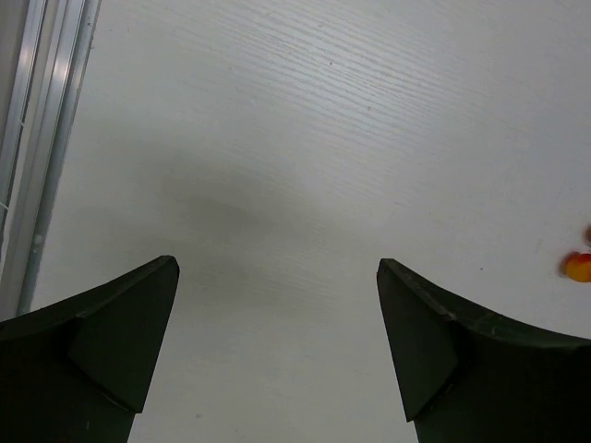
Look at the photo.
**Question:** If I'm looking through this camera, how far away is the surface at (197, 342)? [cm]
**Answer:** 30.2 centimeters

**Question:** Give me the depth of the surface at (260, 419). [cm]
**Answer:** 33.1 centimeters

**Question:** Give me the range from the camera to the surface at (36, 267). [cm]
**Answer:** 27.1 centimeters

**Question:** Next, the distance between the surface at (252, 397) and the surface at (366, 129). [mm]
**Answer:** 248 millimeters

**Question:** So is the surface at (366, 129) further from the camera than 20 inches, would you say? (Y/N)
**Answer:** N

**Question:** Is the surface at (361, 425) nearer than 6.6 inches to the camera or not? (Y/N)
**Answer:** N

